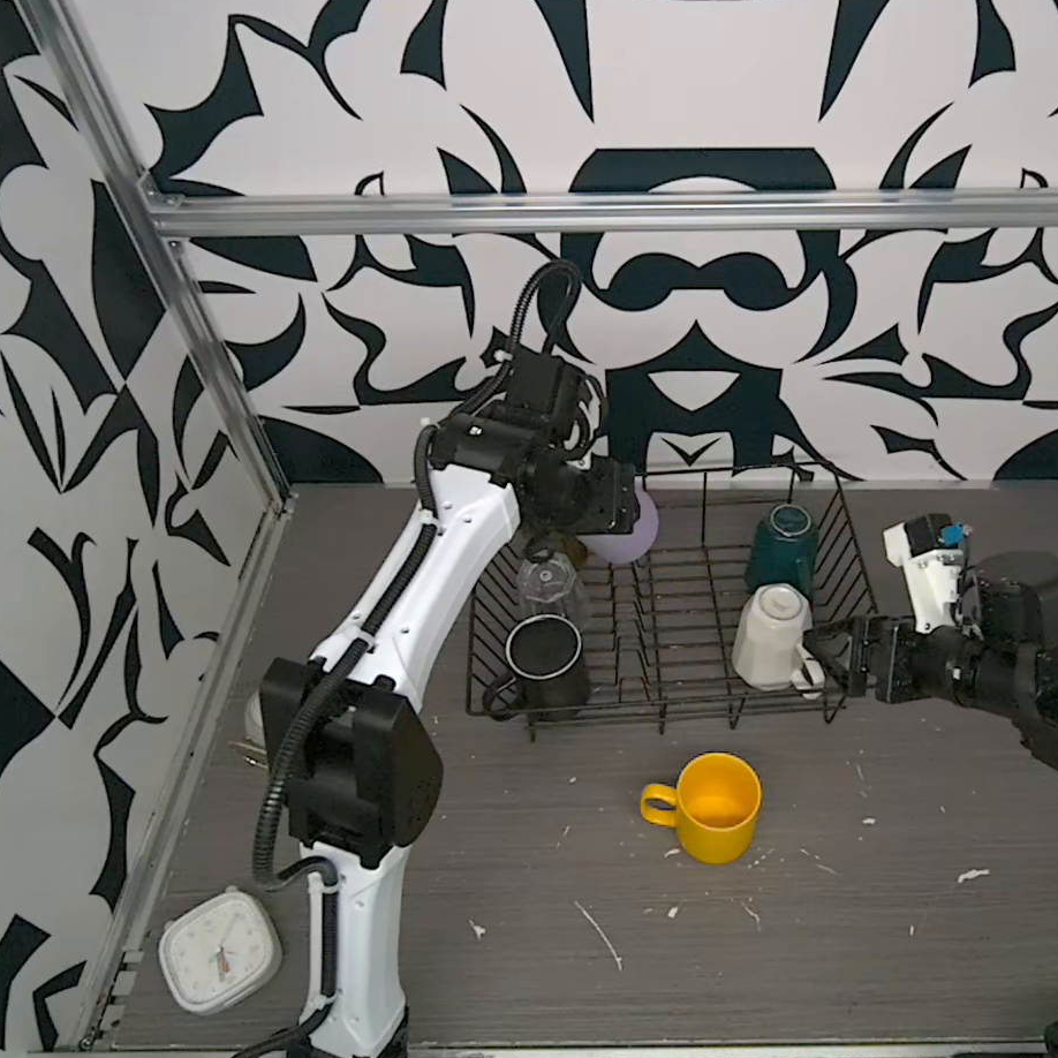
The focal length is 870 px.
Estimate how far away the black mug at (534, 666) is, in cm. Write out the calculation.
Real size ≈ 11.9 cm
Endpoints: (530, 615), (539, 718)
Size in pixels = sqrt((539 - 530)^2 + (718 - 615)^2) = 103 px
Distance = focal length * real size / size in pixels = 870 * 11.9 / 103 = 100.5 cm
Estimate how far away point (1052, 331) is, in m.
1.096
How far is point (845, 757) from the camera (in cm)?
97.2
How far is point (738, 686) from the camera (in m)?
1.008
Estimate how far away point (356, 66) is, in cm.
85.5
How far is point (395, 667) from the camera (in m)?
0.535
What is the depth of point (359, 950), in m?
0.599
